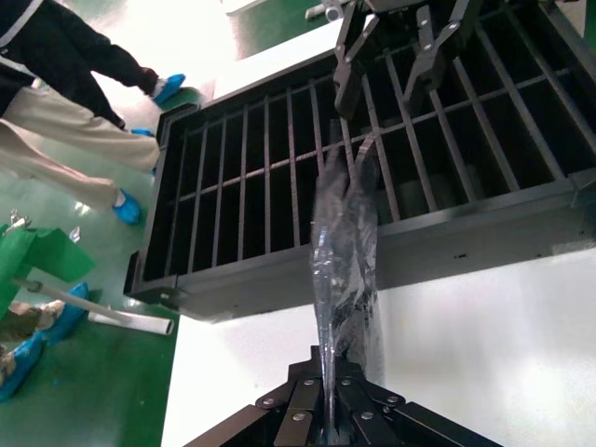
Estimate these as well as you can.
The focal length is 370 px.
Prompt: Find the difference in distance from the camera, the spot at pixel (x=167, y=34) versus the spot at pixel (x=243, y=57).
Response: The difference in camera distance, the spot at pixel (x=167, y=34) minus the spot at pixel (x=243, y=57), is 0.66 m.

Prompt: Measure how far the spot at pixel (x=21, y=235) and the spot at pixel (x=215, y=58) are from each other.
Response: distance from the spot at pixel (x=21, y=235) to the spot at pixel (x=215, y=58) is roughly 1.91 m

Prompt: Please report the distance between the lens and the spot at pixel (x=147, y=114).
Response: The camera's distance to the spot at pixel (x=147, y=114) comes out to 2.56 m.

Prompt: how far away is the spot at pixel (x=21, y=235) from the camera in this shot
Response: The depth of the spot at pixel (x=21, y=235) is 0.98 m.

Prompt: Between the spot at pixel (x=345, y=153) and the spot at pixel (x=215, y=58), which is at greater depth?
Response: Between the spot at pixel (x=345, y=153) and the spot at pixel (x=215, y=58), the one lying at greater depth is the spot at pixel (x=215, y=58).

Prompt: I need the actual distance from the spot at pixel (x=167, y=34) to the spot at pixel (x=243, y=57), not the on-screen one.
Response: The distance separating the spot at pixel (x=167, y=34) and the spot at pixel (x=243, y=57) is roughly 1.10 m.

